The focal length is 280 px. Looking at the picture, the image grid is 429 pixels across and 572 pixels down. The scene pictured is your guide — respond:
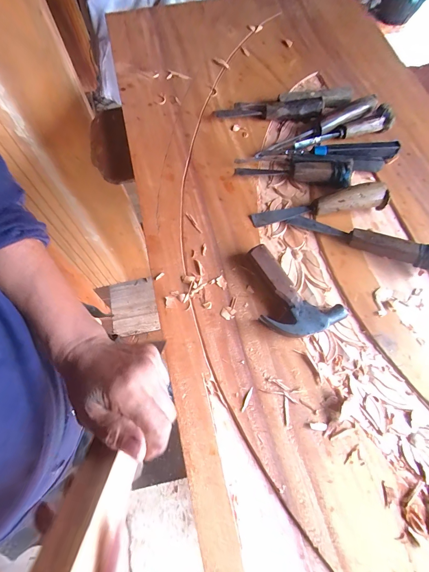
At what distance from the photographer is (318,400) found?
1.164 ft

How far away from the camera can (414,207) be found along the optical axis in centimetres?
46.1

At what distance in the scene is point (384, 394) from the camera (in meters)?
0.360

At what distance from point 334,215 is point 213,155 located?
23.0 cm

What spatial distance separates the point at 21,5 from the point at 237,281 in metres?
0.642

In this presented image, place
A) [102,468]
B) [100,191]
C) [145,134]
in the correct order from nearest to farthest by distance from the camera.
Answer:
[102,468]
[145,134]
[100,191]

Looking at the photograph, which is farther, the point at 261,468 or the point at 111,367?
the point at 261,468

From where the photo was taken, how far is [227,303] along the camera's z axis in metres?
0.401

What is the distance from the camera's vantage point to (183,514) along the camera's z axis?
1.059 meters

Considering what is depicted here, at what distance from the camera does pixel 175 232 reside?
17.23 inches

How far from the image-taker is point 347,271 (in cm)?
42.0

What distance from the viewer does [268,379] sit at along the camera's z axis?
0.364m

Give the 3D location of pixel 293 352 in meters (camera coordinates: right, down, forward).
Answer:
(0.106, 0.089, 0.375)

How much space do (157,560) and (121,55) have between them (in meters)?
1.541

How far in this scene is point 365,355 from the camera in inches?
14.81

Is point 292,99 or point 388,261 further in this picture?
point 292,99

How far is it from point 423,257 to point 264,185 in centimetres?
26.0

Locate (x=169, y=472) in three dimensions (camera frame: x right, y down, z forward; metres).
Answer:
(-0.184, 0.753, 1.128)

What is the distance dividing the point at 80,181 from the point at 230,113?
53.6cm

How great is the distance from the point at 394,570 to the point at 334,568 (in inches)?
2.49

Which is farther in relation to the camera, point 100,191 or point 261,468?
point 100,191

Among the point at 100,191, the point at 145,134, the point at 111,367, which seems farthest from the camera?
the point at 100,191

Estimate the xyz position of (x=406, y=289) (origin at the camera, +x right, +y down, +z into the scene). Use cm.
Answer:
(28.2, 0.6, 40.9)
